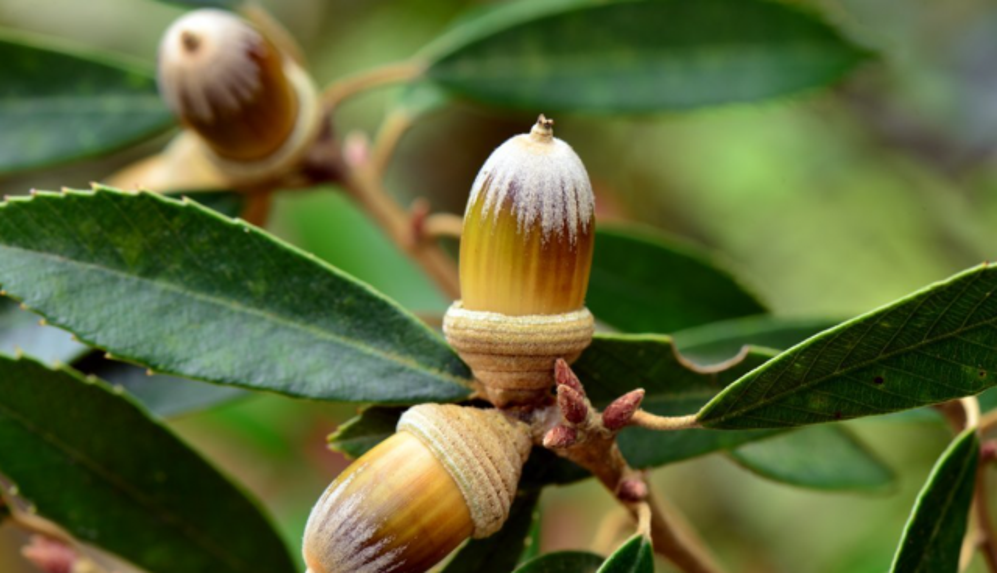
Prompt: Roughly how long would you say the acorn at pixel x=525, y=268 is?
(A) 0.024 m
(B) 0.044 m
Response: (A)

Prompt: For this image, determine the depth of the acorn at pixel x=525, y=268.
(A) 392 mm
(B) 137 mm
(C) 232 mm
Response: (B)

